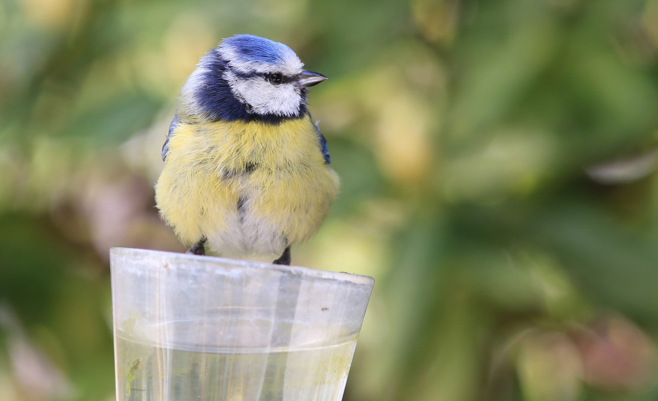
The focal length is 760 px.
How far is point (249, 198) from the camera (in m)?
0.189
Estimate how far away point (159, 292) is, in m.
0.140
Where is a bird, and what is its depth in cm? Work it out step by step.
Pixel: (246, 154)
Edge pixels: (240, 257), (252, 36)
Span in the image = sqrt((252 - 240)^2 + (257 - 36)^2) = 221 px
Real span ≈ 5.6 cm
Distance from the camera = focal length * real span / span in the image = 760 * 5.6 / 221 = 19.3 cm
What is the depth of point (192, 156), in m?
0.190
